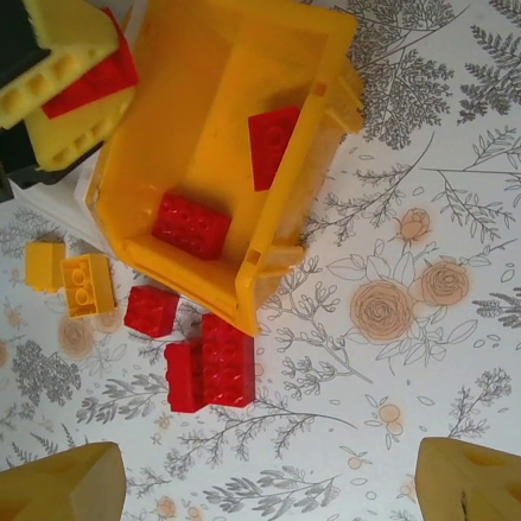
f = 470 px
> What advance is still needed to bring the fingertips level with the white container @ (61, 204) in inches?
10.4 inches.
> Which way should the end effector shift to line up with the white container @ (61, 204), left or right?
Left.
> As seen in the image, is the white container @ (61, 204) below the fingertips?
No.
